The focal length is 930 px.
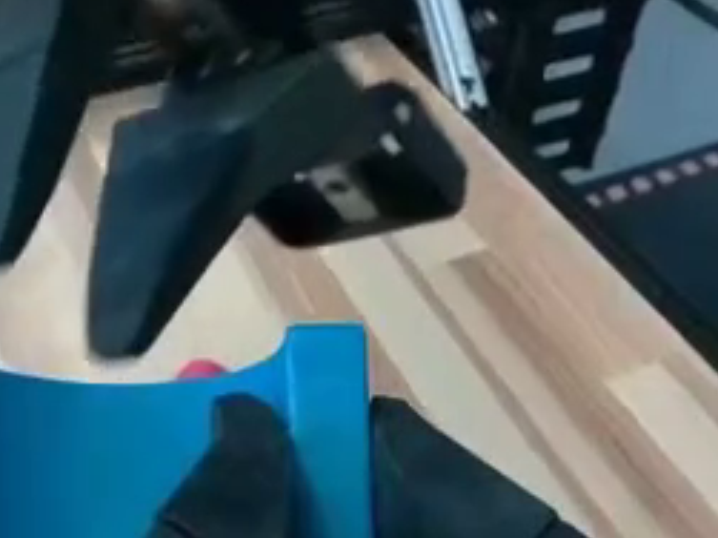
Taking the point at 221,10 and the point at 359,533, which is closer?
the point at 359,533

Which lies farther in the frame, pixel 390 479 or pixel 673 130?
pixel 673 130

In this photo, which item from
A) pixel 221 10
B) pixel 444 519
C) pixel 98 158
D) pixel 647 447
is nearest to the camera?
pixel 444 519

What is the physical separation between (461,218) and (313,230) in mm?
284

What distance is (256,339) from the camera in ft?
1.508

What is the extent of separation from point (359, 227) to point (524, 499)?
0.175 metres

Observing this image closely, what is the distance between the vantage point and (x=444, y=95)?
2.059ft

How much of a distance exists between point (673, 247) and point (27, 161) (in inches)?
66.57

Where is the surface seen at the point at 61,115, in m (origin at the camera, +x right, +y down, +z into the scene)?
(-0.049, -0.025, 0.146)

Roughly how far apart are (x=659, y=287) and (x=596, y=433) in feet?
0.359

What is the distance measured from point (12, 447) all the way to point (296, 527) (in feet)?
0.136

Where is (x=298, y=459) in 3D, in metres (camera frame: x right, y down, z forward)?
(-0.007, 0.020, 0.098)

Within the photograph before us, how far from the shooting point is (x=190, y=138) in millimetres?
193

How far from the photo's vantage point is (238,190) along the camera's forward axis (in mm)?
182

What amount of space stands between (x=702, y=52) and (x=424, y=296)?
1975mm

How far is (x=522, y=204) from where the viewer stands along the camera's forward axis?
54.9 centimetres

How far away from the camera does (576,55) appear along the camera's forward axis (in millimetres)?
768

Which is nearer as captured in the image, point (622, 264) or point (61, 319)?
point (61, 319)

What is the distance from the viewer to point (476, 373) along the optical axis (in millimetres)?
454

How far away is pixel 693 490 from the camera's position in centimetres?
41.6

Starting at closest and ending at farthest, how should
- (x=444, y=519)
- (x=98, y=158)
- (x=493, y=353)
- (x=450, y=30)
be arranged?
(x=444, y=519) → (x=493, y=353) → (x=98, y=158) → (x=450, y=30)

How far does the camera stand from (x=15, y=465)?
0.366 feet

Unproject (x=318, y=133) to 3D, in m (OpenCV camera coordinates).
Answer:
(-0.009, -0.028, 0.194)
